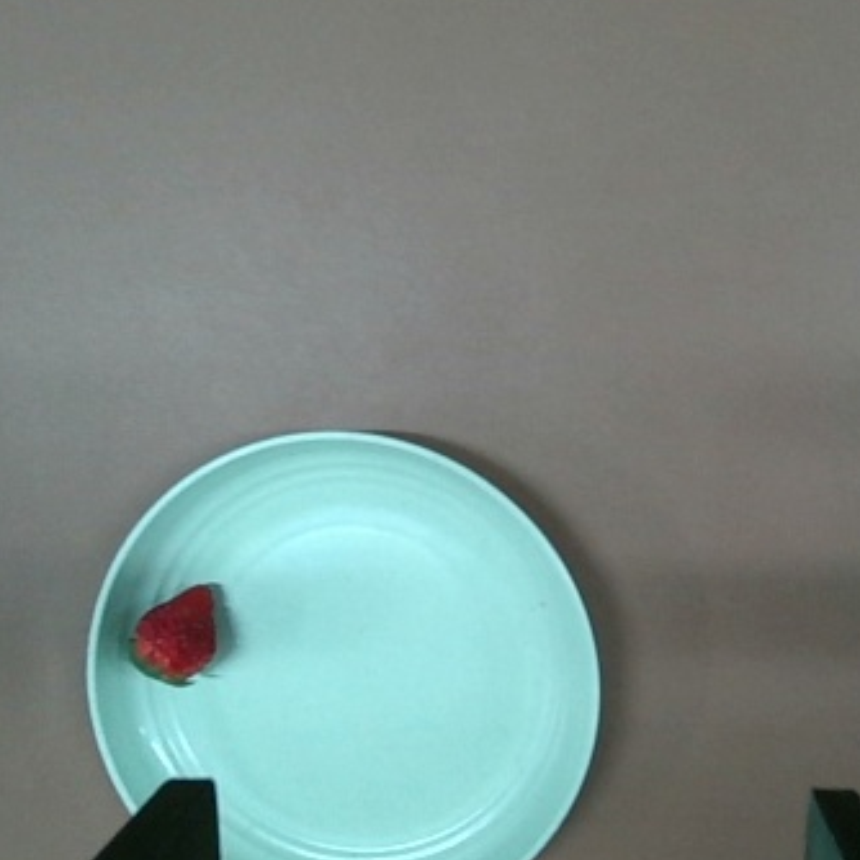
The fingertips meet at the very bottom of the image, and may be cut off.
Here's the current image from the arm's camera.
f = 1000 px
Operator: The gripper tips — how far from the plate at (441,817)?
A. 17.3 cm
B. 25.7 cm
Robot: B
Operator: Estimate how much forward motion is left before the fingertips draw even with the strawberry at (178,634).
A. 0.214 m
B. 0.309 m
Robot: A
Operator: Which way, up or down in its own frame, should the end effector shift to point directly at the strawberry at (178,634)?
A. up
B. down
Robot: B
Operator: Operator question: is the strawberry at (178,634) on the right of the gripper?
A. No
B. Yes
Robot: A
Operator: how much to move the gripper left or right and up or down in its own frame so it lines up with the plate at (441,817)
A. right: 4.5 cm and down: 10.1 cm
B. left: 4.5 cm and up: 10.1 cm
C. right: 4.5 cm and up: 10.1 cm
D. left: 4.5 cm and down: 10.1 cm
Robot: D
